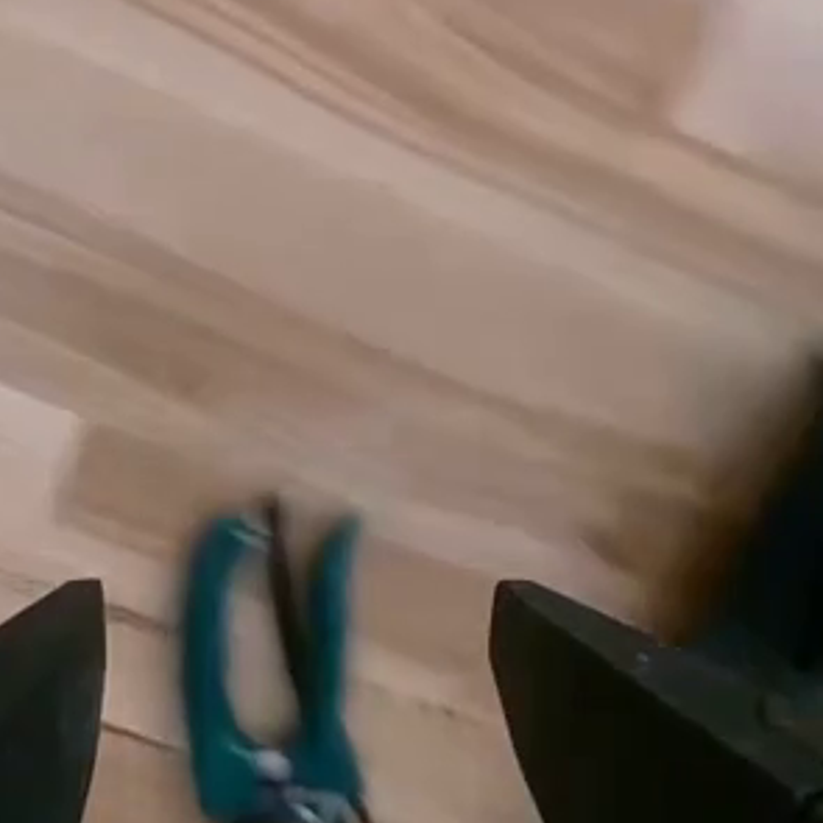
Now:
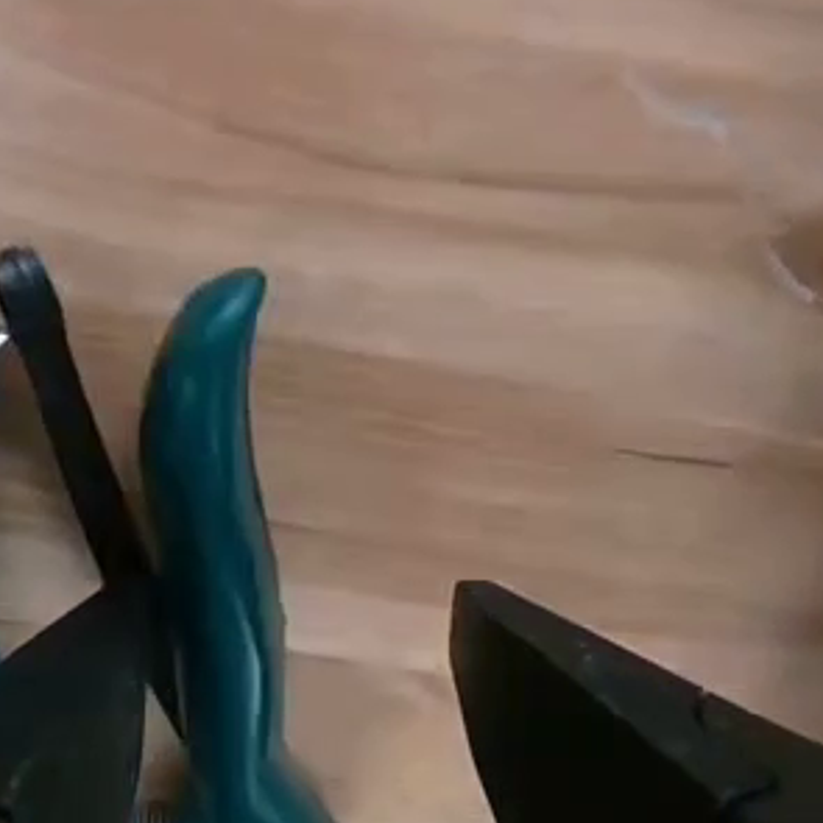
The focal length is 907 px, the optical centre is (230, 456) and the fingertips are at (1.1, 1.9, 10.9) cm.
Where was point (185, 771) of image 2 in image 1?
[304, 720]
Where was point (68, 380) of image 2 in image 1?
[282, 553]
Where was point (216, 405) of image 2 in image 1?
[343, 560]
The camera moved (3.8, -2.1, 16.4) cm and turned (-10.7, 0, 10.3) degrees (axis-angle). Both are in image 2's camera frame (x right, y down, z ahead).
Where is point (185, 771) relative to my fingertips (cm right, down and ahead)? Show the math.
Match in image 1: (304, 720)
Lens distortion: small
Corrected for the turn = (304, 720) rotated by (10.7, 0, -10.3) degrees = (331, 528)
Shift in y = 528 - 771 = -243 px
Pixels from centre = 528 - 456 = 72 px
Depth = (focal length * move down - pixels from centre * move ahead) / shift = (907 * (-2.1) - 72 * 16.4) / (-243) = (-1904.7 - 1180.8) / (-243) = -3085.5 / (-243) = 12.7 cm
Right of the camera = (x - centre x) * depth / focal length = (185 - 230) * 12.7 / 907 = -0.6 cm
Down from the camera = (y - centre y) * depth / focal length = (771 - 456) * 12.7 / 907 = 4.4 cm
Offset = (right, down, depth) - fingertips = (-0.6, 4.4, 12.7) - (1.1, 1.9, 10.9) = (-1.7, 2.5, 1.8) cm
Would the fingertips close on that exact spot? no
